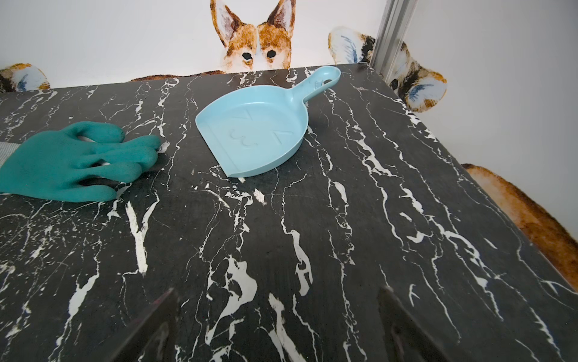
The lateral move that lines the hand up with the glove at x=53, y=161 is 9.7 in left.
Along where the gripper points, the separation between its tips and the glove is 5.5 in.
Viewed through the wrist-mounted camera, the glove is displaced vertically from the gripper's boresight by 0.4 in up.
